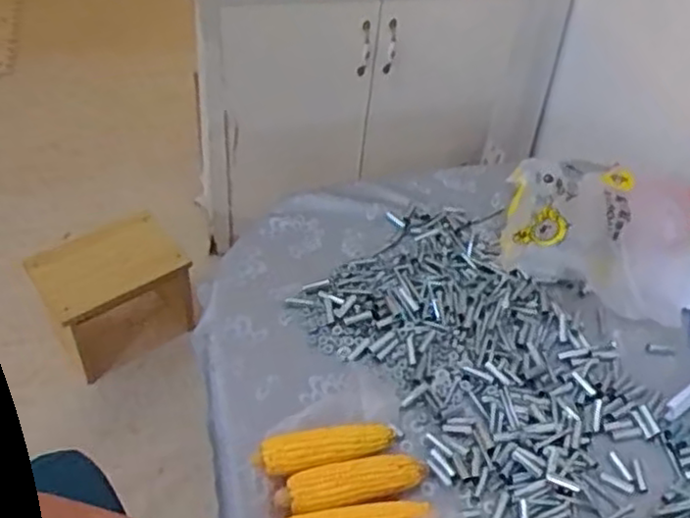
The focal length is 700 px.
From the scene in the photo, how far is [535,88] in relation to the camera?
1741mm

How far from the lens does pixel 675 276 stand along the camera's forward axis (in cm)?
101.7

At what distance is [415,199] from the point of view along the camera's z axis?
1123mm

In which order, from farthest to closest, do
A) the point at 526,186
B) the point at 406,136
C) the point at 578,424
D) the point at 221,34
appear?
the point at 406,136, the point at 221,34, the point at 526,186, the point at 578,424

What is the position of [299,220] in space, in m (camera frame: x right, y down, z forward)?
(-0.070, -0.060, 1.071)

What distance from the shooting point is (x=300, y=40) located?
5.096ft

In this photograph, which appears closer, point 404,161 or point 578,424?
point 578,424

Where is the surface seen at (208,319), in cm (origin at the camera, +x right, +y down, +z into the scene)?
(-18.6, 8.2, 94.6)

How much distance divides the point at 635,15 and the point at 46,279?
138.7cm

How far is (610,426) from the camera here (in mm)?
865

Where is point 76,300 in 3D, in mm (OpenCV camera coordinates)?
(-584, 91, 1514)

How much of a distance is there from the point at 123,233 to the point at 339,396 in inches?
37.06

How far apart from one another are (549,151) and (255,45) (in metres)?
0.756

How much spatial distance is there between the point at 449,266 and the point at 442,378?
7.52 inches

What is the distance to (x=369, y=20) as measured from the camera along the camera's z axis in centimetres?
158.3

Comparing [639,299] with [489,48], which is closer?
[639,299]

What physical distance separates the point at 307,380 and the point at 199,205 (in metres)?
1.433

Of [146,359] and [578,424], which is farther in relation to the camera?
[146,359]

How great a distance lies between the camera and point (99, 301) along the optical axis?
60.29 inches

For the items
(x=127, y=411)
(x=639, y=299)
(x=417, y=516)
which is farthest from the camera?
(x=127, y=411)

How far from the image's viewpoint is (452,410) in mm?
858

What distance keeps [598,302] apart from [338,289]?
0.370 metres

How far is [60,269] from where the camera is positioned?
60.85 inches
